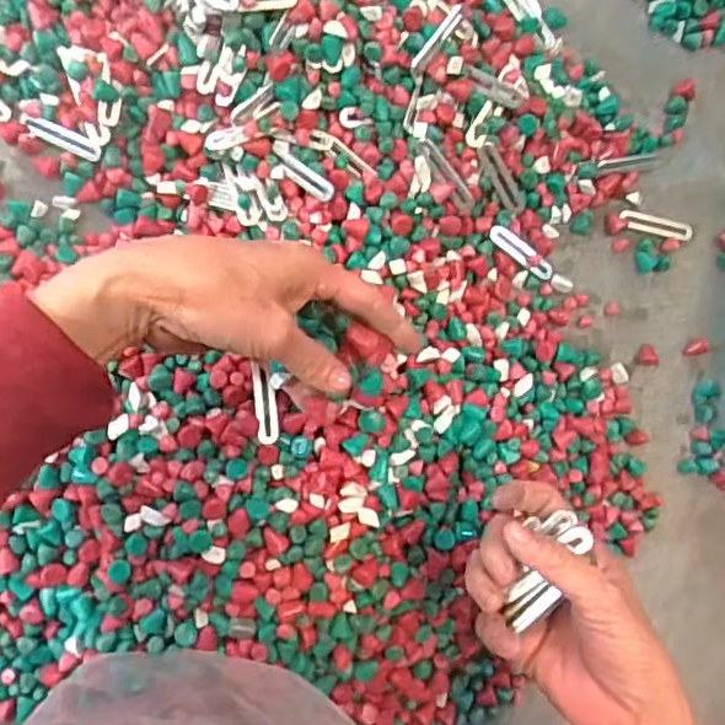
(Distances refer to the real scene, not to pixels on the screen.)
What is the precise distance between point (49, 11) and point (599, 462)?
1.562 feet

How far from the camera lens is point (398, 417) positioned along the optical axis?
455 millimetres

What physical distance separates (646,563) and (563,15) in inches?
16.03

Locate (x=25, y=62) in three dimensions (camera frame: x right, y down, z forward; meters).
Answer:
(-0.223, -0.198, 0.461)

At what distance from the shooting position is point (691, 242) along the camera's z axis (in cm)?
52.4

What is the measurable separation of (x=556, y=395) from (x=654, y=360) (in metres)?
0.081

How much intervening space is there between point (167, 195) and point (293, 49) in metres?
0.127

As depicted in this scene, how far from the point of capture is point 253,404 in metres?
0.441

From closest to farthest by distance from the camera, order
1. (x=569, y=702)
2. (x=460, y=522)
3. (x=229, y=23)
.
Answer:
(x=569, y=702) → (x=229, y=23) → (x=460, y=522)

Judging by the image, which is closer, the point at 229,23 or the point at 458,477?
the point at 229,23

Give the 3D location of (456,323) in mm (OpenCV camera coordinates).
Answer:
(65, -27, 486)

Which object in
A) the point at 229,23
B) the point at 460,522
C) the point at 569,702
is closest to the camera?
the point at 569,702

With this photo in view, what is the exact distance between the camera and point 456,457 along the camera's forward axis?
465 mm

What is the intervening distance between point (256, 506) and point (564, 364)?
24.1 centimetres

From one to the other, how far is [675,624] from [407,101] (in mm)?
421

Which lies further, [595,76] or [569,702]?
[595,76]

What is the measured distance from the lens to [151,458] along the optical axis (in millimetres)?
433

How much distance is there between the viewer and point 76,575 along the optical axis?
438 mm

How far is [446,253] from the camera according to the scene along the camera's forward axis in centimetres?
49.3

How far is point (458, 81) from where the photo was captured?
468 mm

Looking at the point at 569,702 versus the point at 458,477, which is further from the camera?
the point at 458,477

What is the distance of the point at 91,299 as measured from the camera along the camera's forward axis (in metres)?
0.274

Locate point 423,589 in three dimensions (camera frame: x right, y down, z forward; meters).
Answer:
(0.039, 0.145, 0.448)
